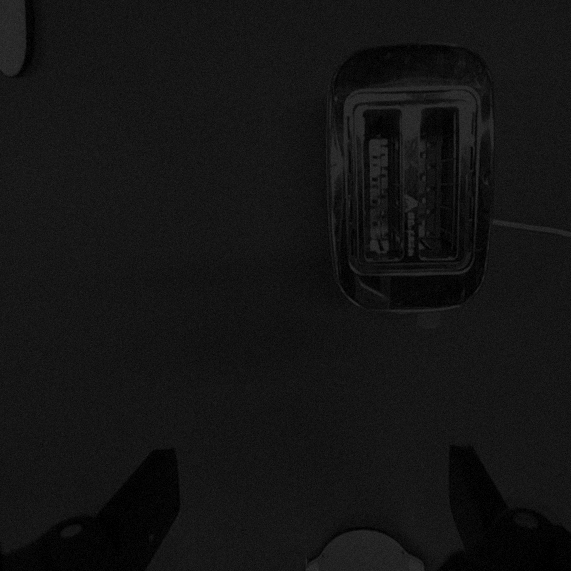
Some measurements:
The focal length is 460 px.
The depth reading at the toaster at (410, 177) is 43.1 centimetres.
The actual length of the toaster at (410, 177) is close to 24.5 centimetres.
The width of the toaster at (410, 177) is 15.4 centimetres.
